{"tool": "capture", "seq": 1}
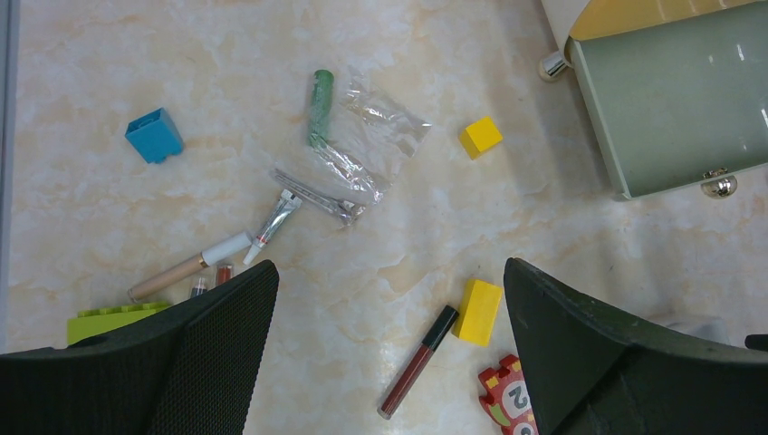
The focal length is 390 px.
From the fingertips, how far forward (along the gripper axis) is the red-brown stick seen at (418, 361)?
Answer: 35 millimetres
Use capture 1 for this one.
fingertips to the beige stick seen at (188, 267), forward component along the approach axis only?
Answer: 92 millimetres
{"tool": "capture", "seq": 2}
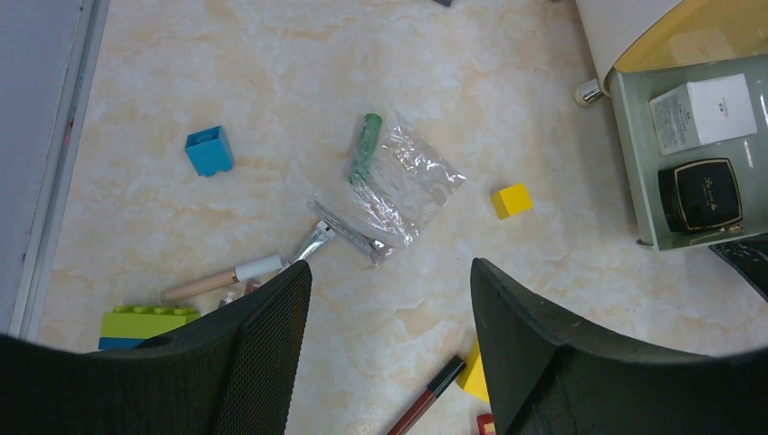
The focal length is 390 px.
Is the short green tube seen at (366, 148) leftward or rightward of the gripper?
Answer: left
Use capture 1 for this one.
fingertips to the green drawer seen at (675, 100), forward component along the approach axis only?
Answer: 255 millimetres
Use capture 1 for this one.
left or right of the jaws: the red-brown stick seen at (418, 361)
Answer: right
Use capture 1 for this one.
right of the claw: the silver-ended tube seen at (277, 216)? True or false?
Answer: false
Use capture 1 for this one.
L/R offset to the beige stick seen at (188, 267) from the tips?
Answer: 165 millimetres left
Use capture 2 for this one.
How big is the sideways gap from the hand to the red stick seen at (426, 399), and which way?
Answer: 31 millimetres right
